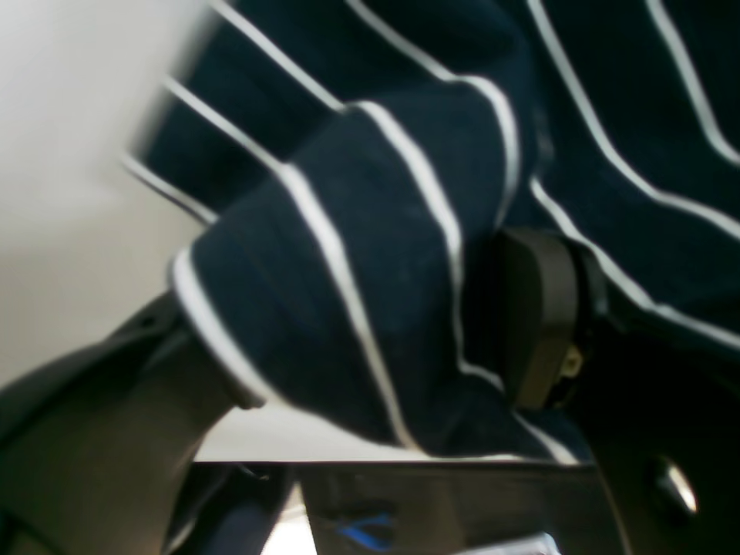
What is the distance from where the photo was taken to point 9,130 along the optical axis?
0.622 ft

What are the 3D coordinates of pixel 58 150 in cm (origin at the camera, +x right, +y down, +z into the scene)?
(-13.1, -5.3, 18.6)

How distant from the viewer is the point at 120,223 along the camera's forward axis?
18.8cm

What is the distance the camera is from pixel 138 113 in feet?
0.551

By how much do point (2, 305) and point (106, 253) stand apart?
0.079 metres

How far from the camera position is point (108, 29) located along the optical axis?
0.163 metres

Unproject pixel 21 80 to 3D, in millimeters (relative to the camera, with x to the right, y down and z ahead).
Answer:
(-142, -80, 180)

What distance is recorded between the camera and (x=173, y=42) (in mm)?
154

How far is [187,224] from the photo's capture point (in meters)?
0.175

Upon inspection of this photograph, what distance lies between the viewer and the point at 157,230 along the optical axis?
0.183 metres

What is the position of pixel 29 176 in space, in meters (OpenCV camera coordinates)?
(-0.149, -0.045, 0.194)

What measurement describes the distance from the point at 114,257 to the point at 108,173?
37 mm

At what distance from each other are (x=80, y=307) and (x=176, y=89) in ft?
0.406

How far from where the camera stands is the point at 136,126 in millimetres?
169

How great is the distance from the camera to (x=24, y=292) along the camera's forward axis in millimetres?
218

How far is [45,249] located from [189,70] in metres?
0.122

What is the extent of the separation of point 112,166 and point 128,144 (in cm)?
1.3
